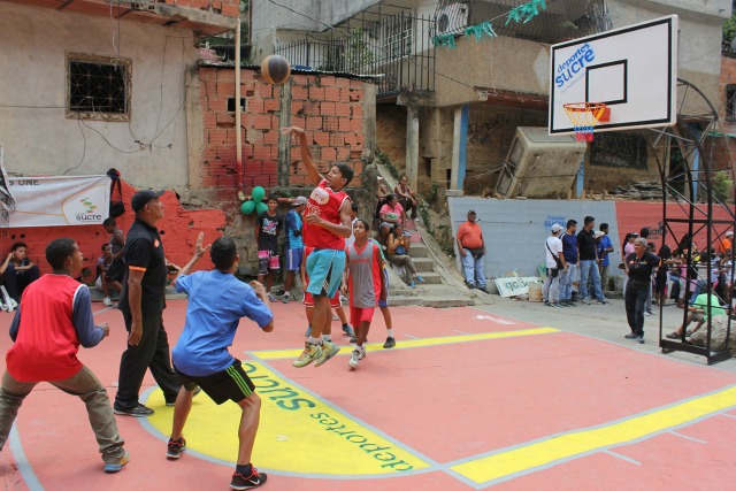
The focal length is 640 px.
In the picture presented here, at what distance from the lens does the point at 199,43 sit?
12344 millimetres

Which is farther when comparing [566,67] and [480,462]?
[566,67]

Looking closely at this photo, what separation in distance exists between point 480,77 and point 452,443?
41.9 ft

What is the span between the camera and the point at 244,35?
25.3 meters

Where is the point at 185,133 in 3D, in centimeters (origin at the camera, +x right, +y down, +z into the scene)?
(-348, -213, 1222)

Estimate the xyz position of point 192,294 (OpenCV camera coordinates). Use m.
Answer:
(-1.17, 0.33, 4.27)

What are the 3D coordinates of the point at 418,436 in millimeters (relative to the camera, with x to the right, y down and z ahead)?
(421, 1608, 5383)

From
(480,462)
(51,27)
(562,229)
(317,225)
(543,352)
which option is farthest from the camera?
(562,229)

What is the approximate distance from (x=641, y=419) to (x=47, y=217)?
9545mm

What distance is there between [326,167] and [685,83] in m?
6.93

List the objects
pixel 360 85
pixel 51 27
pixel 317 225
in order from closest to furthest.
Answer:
pixel 317 225, pixel 51 27, pixel 360 85

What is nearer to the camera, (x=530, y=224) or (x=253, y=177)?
(x=253, y=177)

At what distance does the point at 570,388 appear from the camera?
718cm

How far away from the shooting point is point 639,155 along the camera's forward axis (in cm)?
2139

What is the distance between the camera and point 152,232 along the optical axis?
208 inches

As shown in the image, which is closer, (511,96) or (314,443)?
(314,443)

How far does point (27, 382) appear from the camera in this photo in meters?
4.13

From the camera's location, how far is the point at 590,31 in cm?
1898

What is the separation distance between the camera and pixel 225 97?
12.3m

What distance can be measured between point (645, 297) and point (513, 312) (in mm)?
3064

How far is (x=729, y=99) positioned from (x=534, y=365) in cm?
1921

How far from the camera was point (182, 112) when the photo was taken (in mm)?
12172

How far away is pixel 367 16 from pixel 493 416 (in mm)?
16558
